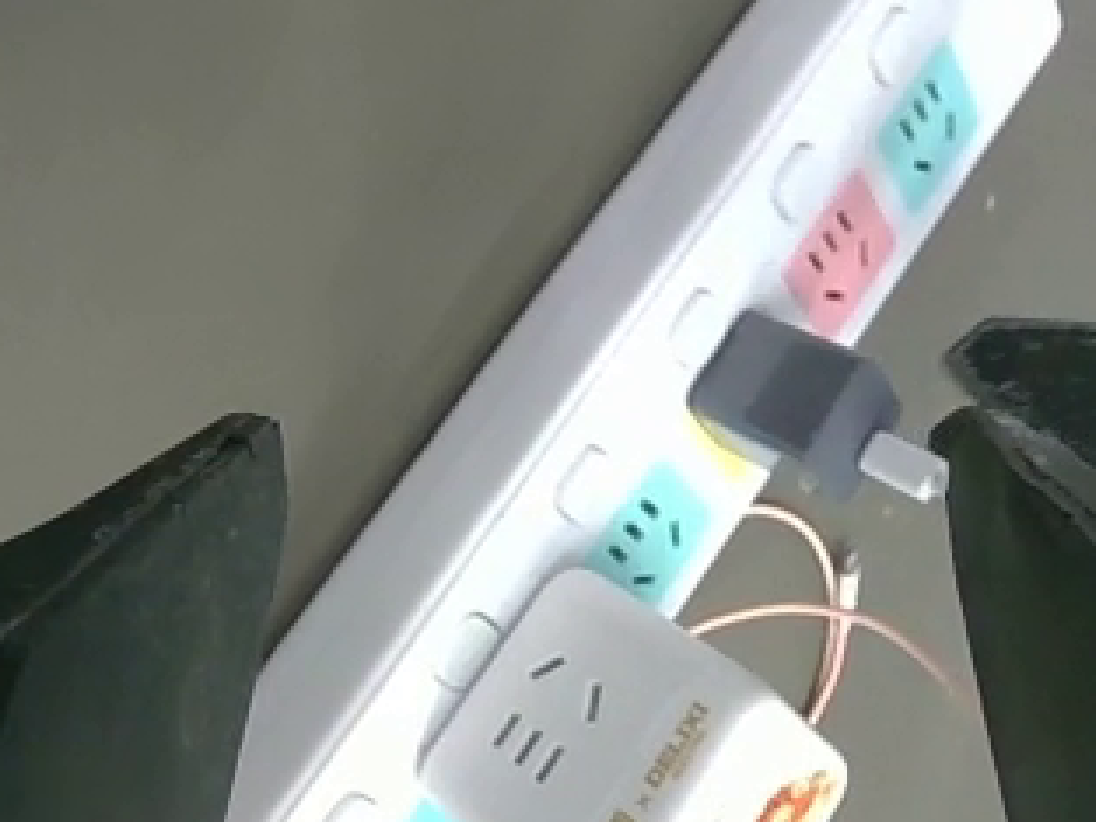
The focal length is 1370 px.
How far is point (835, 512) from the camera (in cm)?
42.7
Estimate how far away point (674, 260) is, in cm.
28.8
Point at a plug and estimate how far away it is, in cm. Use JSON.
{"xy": [782, 390], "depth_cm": 29.1}
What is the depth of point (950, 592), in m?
0.505
